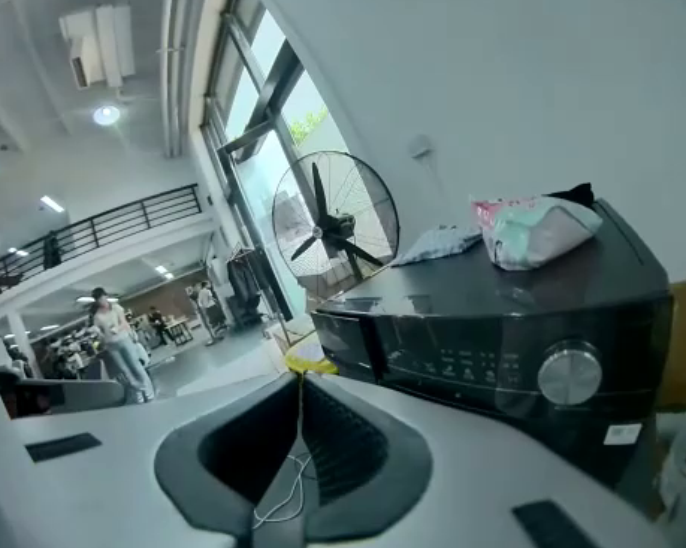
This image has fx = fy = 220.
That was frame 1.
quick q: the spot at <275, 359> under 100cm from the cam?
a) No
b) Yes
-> a
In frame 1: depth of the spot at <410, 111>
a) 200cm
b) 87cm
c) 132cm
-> b
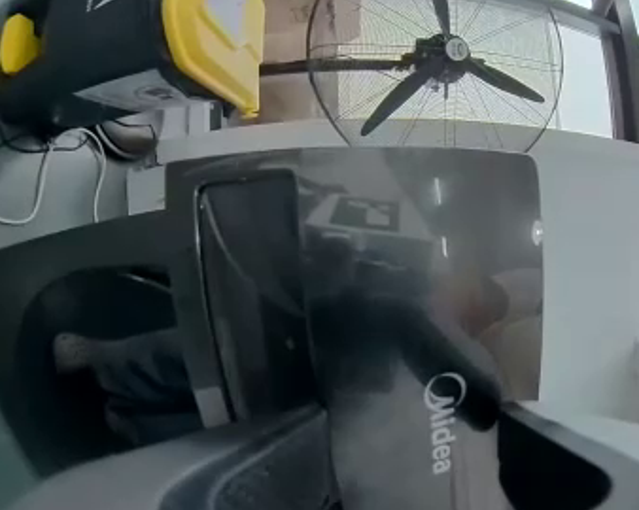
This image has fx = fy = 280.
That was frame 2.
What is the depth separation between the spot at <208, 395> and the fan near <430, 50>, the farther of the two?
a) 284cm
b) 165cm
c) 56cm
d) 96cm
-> c
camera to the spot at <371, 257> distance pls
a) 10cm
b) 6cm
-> a
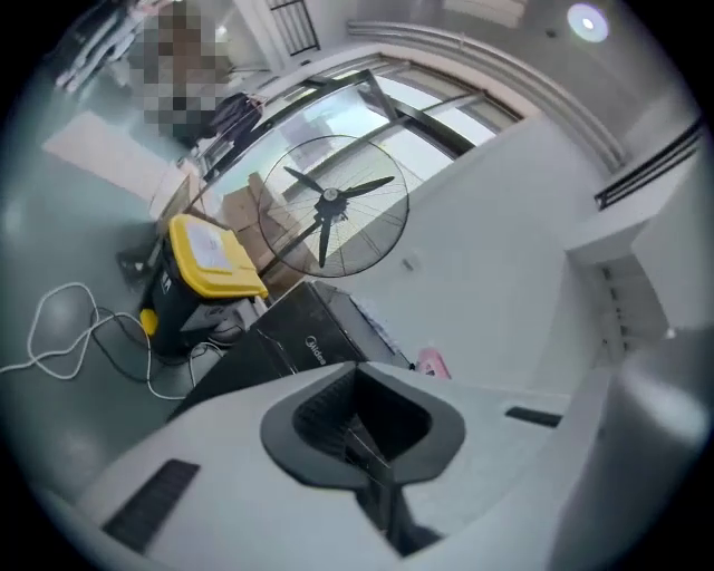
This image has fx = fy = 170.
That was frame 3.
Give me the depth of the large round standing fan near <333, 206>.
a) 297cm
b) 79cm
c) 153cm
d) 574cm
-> b
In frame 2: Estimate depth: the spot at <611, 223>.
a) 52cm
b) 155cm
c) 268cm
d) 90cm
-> d
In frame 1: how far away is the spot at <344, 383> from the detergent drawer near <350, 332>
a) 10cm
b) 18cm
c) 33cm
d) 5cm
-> c
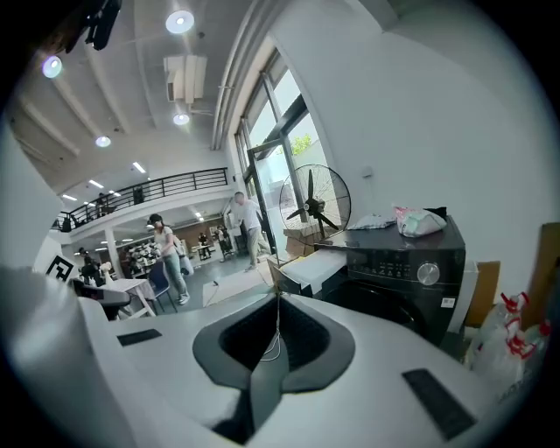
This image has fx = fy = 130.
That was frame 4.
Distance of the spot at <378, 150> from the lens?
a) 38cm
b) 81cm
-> b
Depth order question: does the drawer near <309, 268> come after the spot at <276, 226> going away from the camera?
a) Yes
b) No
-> b
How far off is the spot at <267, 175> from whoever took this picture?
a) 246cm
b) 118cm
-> a
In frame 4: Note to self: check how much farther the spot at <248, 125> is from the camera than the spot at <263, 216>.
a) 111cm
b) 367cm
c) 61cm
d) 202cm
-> a
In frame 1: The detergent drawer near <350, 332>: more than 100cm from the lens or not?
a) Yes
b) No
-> b
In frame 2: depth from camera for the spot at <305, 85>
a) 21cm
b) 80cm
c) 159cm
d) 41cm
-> c
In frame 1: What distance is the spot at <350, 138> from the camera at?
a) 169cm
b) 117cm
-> b
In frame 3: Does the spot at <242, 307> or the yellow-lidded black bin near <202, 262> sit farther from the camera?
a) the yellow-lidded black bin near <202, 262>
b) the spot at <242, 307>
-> b
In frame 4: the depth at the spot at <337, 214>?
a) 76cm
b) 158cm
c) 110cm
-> c
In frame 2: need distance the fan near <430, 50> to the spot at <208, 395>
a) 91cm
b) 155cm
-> a
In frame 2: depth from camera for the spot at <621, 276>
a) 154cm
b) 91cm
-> b
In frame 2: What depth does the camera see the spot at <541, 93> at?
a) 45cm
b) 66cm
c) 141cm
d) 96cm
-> b
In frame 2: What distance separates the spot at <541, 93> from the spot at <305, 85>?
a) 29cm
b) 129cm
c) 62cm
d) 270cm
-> b
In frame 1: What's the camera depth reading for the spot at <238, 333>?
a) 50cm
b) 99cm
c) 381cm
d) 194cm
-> c
